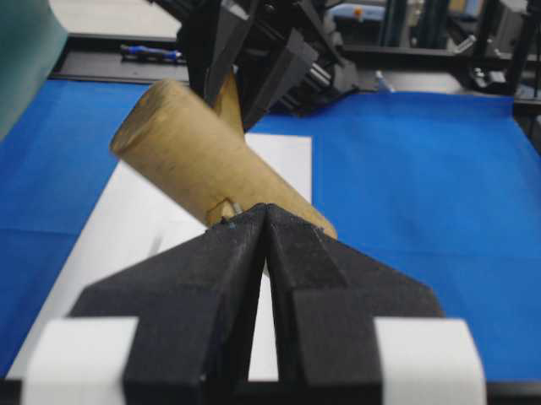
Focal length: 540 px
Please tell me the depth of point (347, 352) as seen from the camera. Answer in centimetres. Approx. 6.6 cm
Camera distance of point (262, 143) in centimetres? Approx. 65.5 cm
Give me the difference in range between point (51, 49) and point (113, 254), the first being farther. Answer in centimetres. Approx. 31.2 cm
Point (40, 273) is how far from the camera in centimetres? Approx. 47.9 cm
